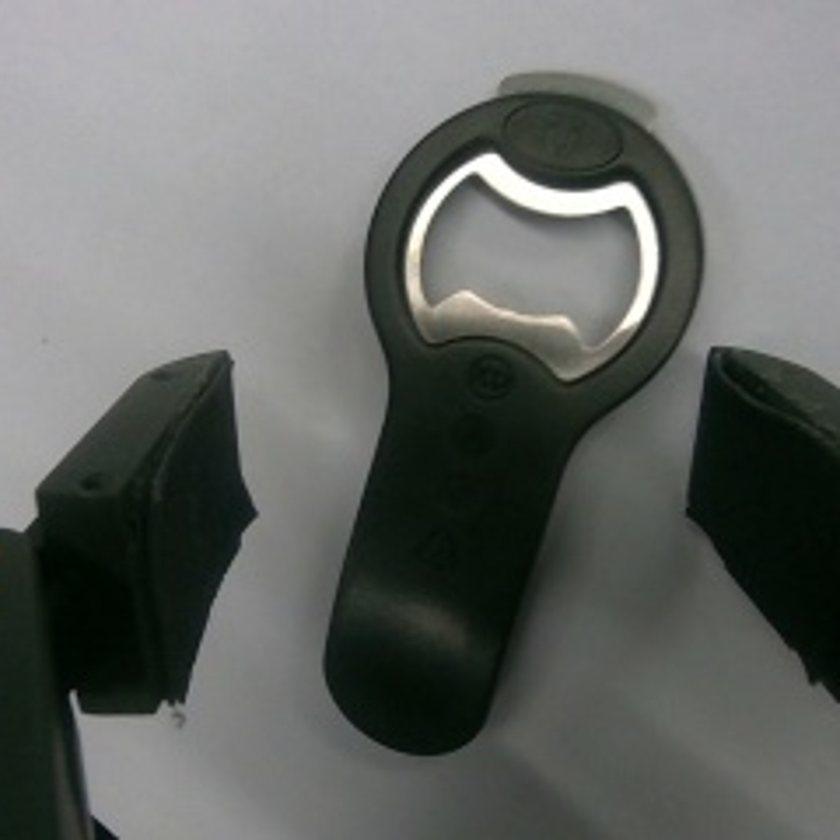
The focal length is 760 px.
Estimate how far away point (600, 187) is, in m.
0.103
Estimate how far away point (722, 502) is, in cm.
8.9
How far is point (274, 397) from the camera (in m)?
0.121
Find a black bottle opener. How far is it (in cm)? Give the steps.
Location: (502, 383)
Edge pixels: (326, 667), (610, 109)
Span in the image = sqrt((610 - 326)^2 + (667 - 109)^2) = 626 px
Real span: about 8.7 cm
Distance = focal length * real span / span in the image = 760 * 8.7 / 626 = 10.6 cm
